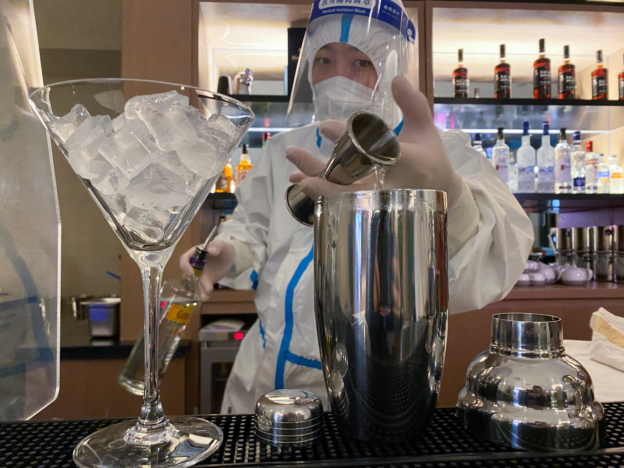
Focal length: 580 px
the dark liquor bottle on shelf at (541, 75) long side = 0.26 m
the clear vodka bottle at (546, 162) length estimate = 0.30 m
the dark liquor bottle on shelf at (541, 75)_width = 0.07 m
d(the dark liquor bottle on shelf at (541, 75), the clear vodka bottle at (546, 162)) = 0.38 m
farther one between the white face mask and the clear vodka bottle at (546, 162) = the clear vodka bottle
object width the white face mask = 0.13 m
